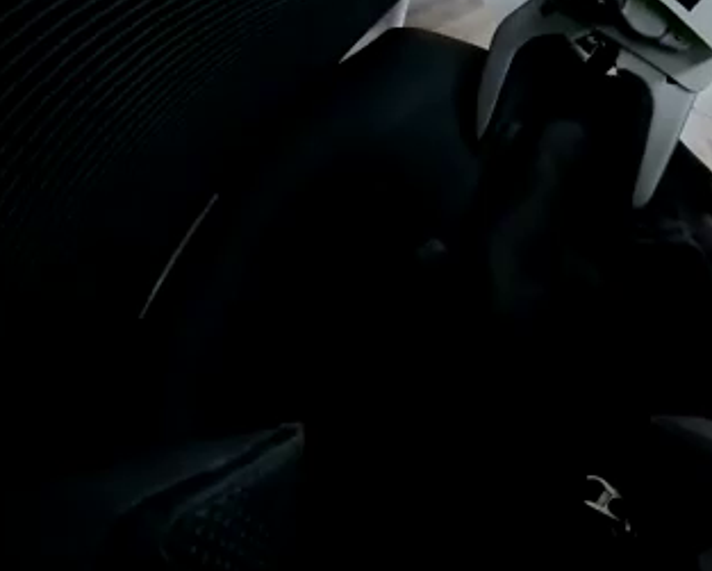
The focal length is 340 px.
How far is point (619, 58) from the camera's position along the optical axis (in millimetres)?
121

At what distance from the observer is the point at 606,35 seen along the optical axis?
0.392ft

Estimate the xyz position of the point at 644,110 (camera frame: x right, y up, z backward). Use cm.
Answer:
(14.6, 9.5, -12.4)

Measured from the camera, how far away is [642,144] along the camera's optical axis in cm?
13.3

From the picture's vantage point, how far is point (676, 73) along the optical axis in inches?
4.01

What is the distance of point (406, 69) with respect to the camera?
9.13 inches

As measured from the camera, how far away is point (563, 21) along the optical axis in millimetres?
135

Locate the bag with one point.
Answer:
(524,362)

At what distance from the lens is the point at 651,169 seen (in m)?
0.134

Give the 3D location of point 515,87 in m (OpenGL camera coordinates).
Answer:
(0.095, 0.130, -0.184)

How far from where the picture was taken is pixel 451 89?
22.1 cm
